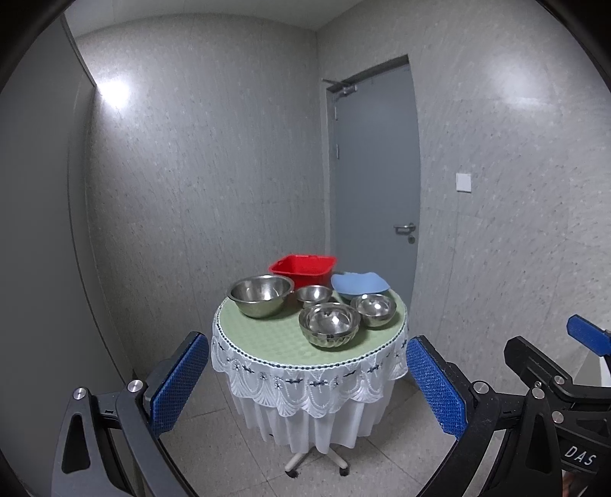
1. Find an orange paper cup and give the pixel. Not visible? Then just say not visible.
not visible
2. Locate a grey closed door with one point. Not visible? Then just say not visible.
(375,184)
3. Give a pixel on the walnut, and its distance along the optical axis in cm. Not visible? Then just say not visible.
not visible
4. Distance of the red tub from the lens in cm? Not visible? Then just say not visible.
134 centimeters
5. Locate a large steel bowl with one point. Not visible? Then just say not visible.
(261,293)
6. What's the z-distance of the small round table from the camera in cm? Not visible? Then just say not visible.
76 centimeters
